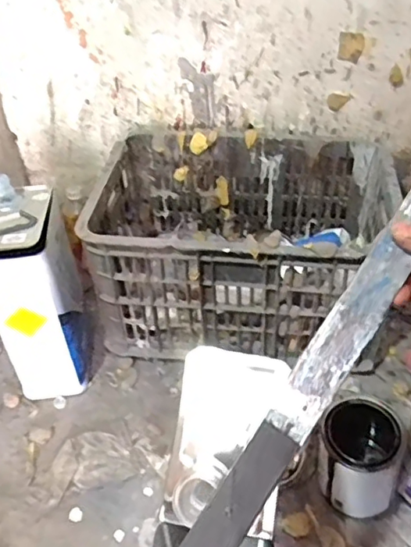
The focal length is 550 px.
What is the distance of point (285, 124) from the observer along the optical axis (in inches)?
41.72

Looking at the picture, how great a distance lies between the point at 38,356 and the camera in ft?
2.88

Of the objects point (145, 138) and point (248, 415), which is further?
point (145, 138)

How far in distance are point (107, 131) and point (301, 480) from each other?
2.422ft

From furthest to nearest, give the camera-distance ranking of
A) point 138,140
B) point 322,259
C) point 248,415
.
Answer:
point 138,140
point 322,259
point 248,415

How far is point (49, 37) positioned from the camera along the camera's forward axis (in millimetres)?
986

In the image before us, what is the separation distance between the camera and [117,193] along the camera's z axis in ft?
3.22

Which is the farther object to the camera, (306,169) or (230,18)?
(306,169)

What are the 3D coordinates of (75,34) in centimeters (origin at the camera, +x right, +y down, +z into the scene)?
(-23.5, -43.2, 97.6)

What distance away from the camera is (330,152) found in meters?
1.01

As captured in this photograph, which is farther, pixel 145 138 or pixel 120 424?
pixel 145 138

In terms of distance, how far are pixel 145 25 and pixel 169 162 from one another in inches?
10.34

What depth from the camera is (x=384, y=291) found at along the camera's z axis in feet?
1.30

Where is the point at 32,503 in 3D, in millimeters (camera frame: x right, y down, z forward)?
(-242, 322, 812)

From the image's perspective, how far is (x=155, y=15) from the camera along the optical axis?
0.93 meters

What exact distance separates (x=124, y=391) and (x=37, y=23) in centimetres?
66.7

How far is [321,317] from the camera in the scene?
2.788ft

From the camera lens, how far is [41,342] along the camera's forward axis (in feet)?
2.80

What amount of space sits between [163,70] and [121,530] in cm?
76.0

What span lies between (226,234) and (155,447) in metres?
0.47

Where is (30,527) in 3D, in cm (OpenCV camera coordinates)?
(-23.7, 34.4, 78.9)

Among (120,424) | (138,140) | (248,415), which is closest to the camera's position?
(248,415)

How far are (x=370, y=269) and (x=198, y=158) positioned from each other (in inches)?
27.60
